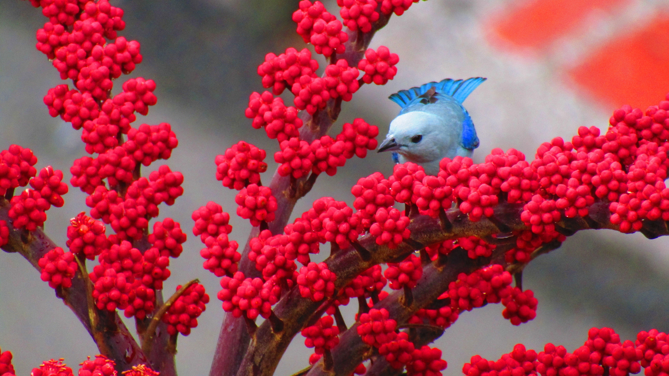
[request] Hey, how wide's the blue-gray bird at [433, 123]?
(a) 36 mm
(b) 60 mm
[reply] (b) 60 mm
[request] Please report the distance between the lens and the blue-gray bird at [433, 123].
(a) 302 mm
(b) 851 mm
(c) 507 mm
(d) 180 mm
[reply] (c) 507 mm
